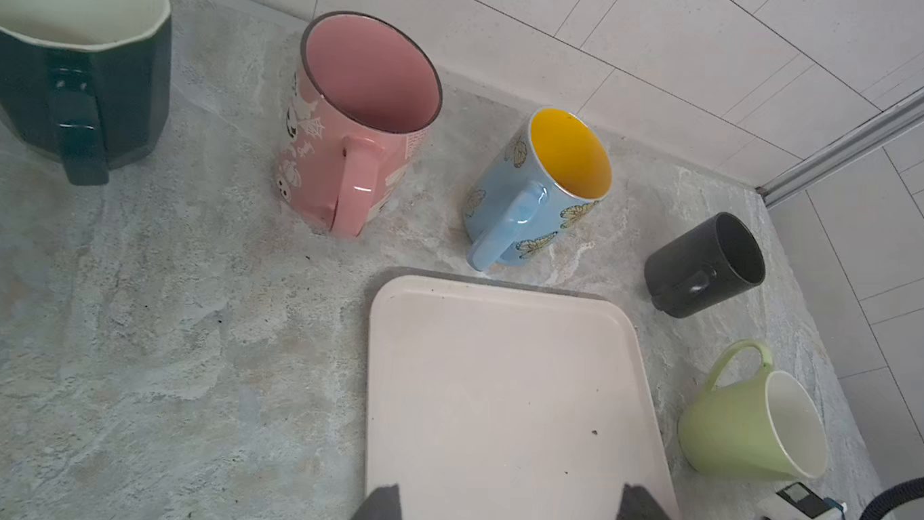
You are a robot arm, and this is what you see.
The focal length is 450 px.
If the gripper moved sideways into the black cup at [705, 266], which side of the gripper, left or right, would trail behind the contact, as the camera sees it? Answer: left
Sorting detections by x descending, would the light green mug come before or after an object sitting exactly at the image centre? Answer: before
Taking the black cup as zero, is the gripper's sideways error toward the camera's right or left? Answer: left
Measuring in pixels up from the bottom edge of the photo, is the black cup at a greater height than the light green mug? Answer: yes
